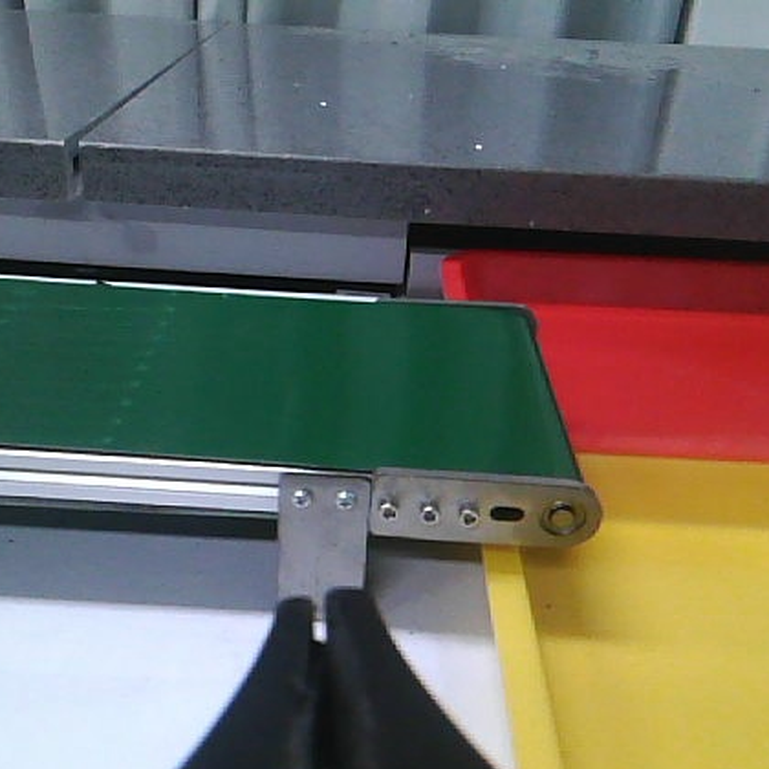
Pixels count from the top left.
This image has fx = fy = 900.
Give the straight-line distance between the yellow tray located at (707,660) and the tool tip.
A) 43 centimetres
B) 27 centimetres
=> B
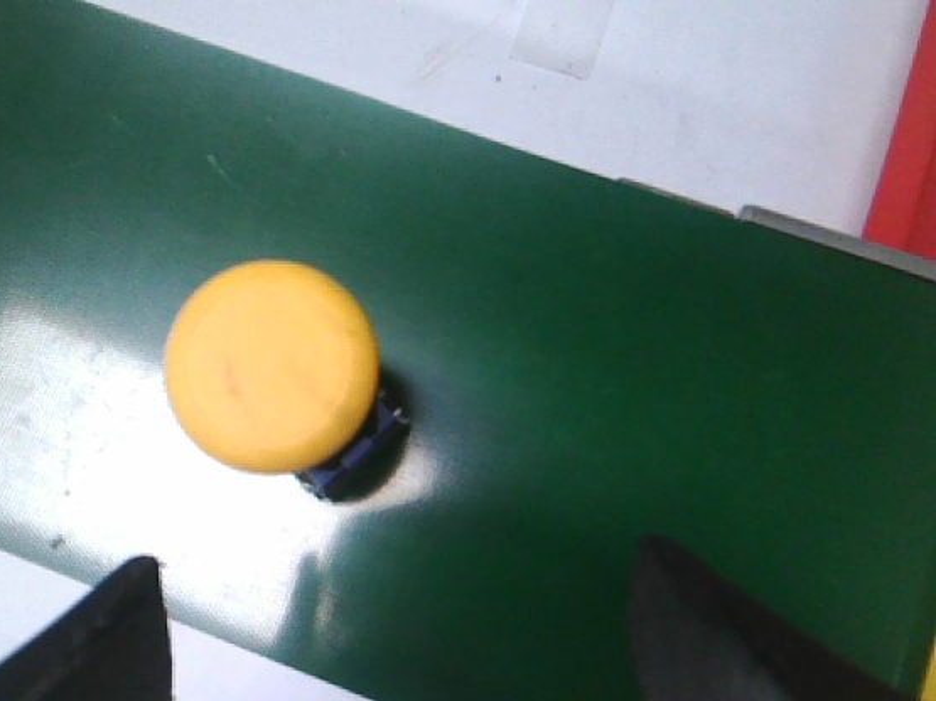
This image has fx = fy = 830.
Give the straight-line distance between the yellow button and the tool tip.
A) 4 centimetres
B) 8 centimetres
C) 5 centimetres
D) 2 centimetres
=> C
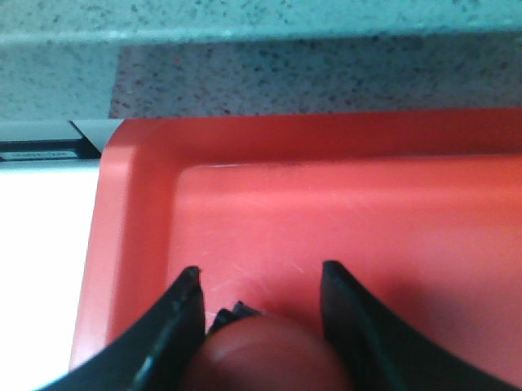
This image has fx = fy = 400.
Give the straight-line distance between the red tray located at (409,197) and the tool tip.
A) 81 centimetres
B) 20 centimetres
C) 40 centimetres
D) 10 centimetres
=> D
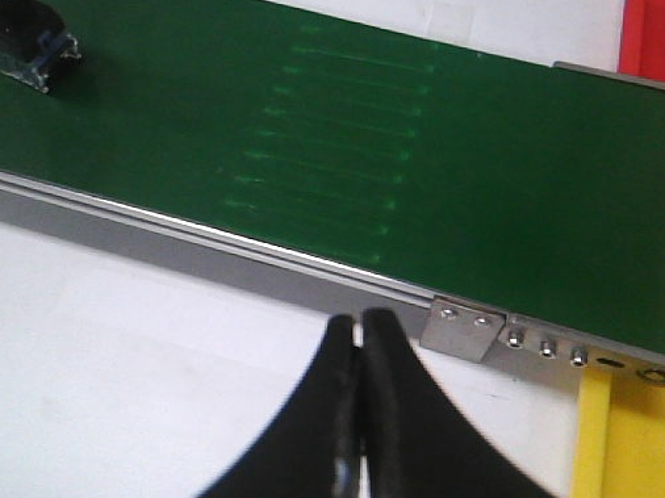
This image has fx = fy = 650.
Give the straight-line distance between the yellow tray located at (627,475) and the tool tip.
A) 12 centimetres
B) 6 centimetres
C) 26 centimetres
=> C
